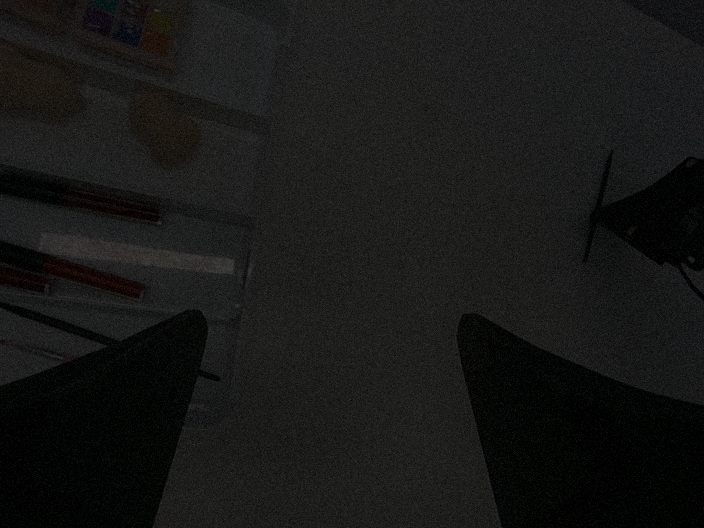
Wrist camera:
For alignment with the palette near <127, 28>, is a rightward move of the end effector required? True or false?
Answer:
False
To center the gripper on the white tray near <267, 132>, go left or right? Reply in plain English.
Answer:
The white tray near <267, 132>? left.
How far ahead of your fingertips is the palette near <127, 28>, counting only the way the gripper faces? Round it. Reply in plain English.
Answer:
Around 25 centimetres to go.
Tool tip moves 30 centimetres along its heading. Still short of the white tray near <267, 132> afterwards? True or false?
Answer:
False
